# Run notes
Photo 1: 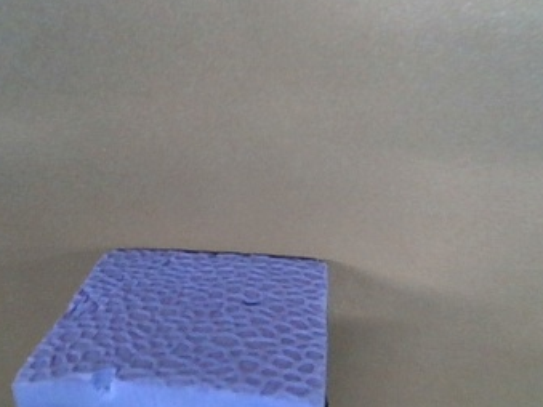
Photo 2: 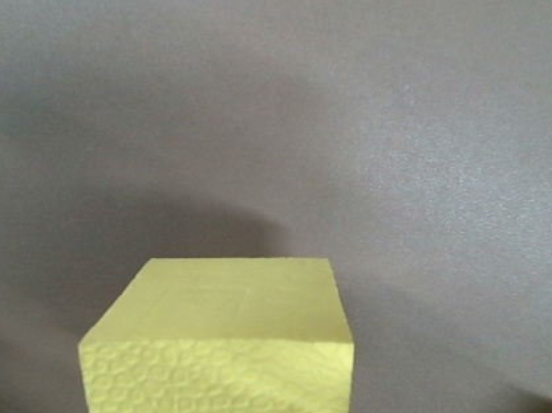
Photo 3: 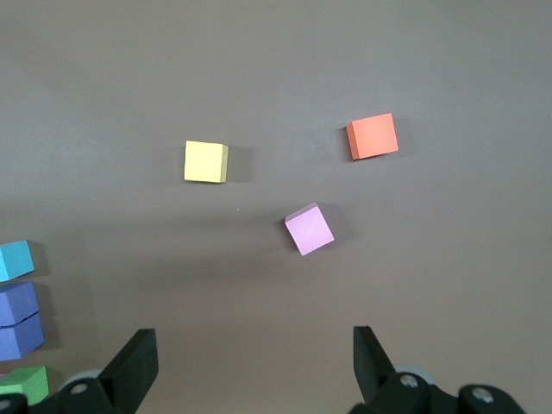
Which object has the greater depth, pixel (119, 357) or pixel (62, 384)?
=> Pixel (62, 384)
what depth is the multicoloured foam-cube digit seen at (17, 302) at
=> 59.3 centimeters
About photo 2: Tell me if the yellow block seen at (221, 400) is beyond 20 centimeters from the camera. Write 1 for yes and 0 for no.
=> 0
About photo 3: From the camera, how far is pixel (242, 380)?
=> 63.9 centimeters
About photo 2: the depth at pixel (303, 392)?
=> 11.1 centimeters
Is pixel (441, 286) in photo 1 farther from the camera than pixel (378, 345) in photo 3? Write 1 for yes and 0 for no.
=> 1
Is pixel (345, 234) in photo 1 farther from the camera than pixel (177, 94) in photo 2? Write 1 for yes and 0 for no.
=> 0
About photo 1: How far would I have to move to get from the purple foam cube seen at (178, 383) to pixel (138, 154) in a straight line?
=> 6.9 centimeters
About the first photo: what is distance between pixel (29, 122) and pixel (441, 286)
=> 11.5 centimeters
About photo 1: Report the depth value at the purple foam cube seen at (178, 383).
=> 10.7 centimeters
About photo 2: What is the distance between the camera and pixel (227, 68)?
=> 20.3 centimeters
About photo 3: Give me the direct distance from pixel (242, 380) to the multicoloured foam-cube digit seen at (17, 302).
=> 43.4 centimeters
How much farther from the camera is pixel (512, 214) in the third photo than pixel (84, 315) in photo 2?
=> 35.9 centimeters
